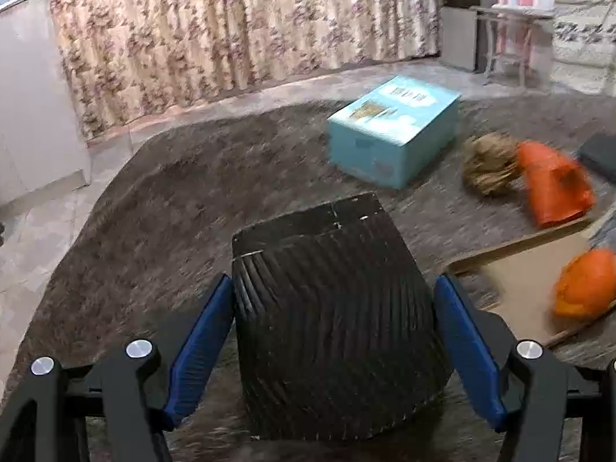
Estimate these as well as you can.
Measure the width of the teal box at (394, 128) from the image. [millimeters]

83

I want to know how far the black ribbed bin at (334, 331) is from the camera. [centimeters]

10.0

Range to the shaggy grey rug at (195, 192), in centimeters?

28.5

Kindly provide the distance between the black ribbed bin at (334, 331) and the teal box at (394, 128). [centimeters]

19.6

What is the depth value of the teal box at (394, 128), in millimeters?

269

